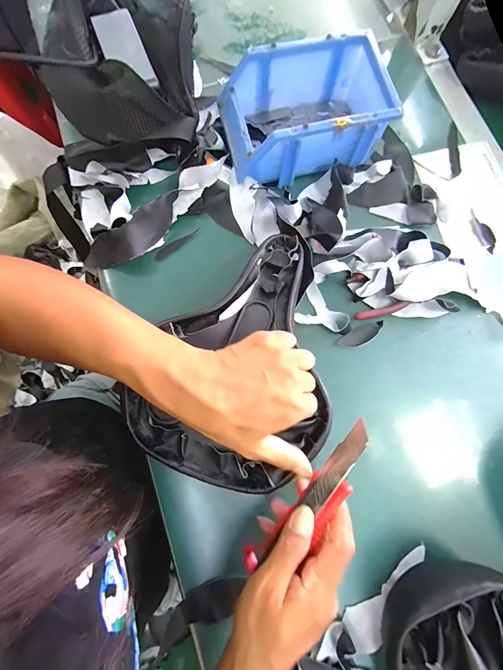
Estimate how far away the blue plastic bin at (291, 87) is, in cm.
34.2
